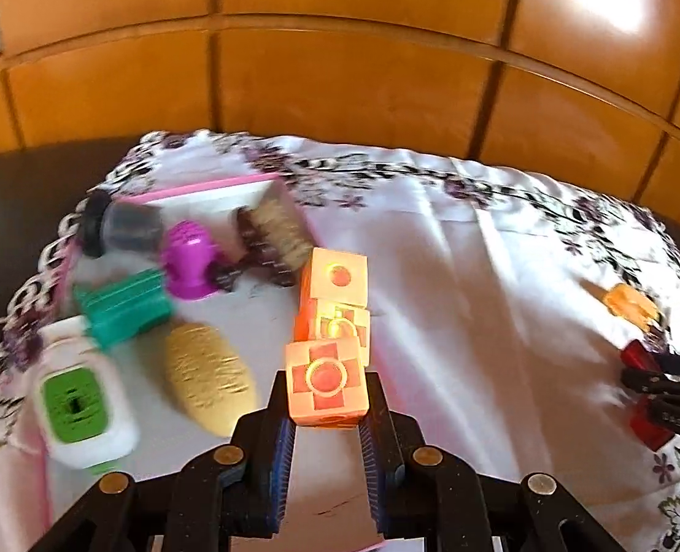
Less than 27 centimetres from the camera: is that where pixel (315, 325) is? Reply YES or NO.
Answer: YES
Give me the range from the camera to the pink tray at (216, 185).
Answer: 31.7 centimetres
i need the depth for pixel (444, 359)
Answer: 24.4 centimetres
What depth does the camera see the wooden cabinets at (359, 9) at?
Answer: 38.7 centimetres
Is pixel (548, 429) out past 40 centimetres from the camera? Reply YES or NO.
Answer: NO
